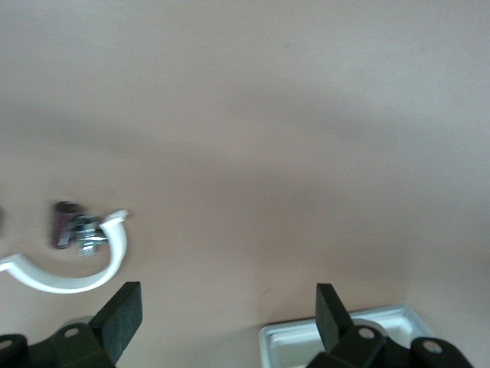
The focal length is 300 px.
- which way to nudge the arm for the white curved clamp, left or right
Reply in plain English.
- My answer: left.
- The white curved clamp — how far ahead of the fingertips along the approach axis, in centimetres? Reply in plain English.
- Around 24.9 cm to go.
